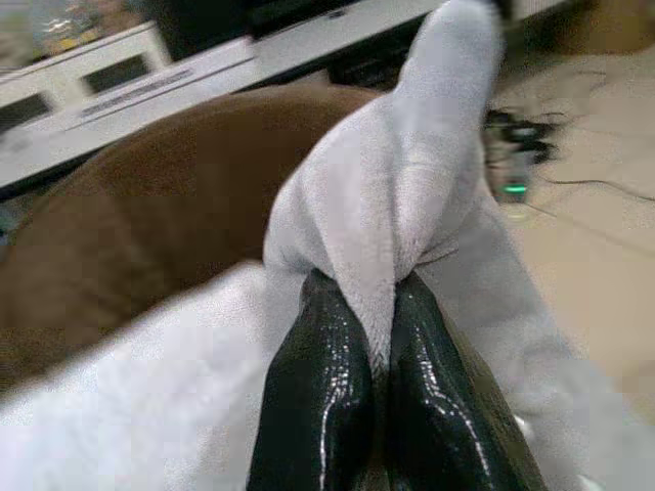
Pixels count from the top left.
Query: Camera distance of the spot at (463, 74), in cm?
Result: 9.0 cm
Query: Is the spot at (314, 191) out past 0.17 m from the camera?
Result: No
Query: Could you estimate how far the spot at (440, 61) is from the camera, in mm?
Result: 89 mm
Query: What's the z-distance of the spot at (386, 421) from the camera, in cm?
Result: 6.7 cm
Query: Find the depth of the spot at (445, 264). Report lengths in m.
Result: 0.110 m
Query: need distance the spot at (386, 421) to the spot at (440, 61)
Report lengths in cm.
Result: 7.3 cm
